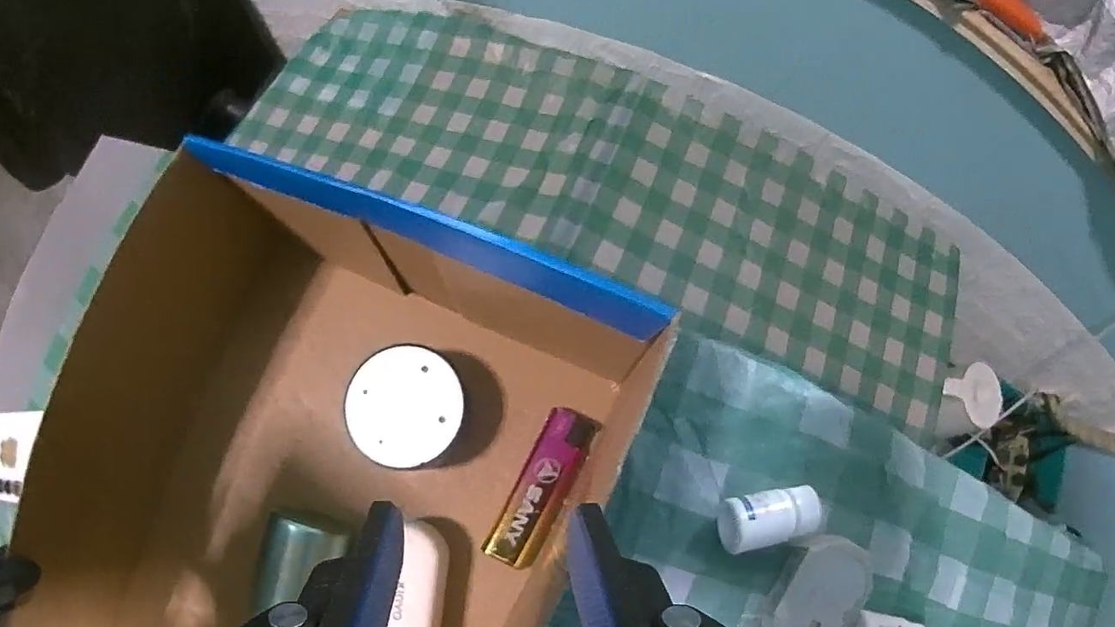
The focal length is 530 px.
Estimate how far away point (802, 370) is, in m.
0.58
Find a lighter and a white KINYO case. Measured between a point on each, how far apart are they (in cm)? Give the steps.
Lighter: at (539, 488), depth ≈ 24.4 cm
White KINYO case: at (414, 595), depth ≈ 22.5 cm
Offset across the image ≈ 7.5 cm
Depth offset = 24.4 − 22.5 = 1.9 cm
Total distance = √(offset across the image² + depth offset²) = √(7.5² + 1.9²) = 7.7 cm
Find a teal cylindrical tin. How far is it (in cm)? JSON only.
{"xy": [299, 548], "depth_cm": 22.2}
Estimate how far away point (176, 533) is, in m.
0.27
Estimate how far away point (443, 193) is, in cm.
67.6
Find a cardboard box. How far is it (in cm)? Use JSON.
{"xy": [166, 381], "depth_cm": 25.2}
